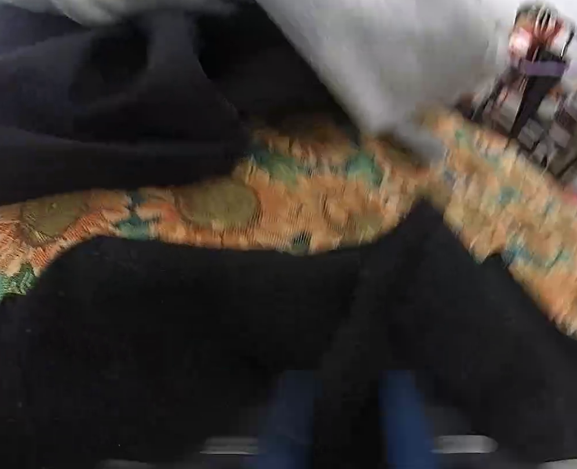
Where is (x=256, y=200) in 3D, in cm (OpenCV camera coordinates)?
(-1.6, -1.7, 17.5)

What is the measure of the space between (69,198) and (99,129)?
38mm

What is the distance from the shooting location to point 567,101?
178.4 cm

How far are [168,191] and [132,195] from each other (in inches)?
0.67

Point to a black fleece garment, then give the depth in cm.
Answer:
(177, 340), 10.6 cm

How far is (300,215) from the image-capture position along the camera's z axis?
17.7 cm

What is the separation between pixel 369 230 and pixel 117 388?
0.143 meters

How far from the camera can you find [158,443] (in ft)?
0.268

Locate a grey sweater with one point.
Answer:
[351,4]

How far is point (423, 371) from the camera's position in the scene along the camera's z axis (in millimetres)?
127

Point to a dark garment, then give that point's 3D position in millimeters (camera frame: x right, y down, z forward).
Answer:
[61, 120], at (-89, -46, 113)

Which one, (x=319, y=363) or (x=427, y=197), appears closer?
(x=319, y=363)

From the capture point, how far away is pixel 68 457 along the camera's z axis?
0.230ft

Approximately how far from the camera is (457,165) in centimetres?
25.8

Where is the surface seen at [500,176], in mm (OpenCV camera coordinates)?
(184, -57, 274)

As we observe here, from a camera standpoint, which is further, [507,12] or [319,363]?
[507,12]

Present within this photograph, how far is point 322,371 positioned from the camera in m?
0.114

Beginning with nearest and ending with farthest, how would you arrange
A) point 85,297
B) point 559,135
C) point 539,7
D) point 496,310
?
point 85,297 < point 496,310 < point 539,7 < point 559,135

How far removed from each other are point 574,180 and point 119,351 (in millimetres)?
2702

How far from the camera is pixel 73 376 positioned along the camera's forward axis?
8.7cm
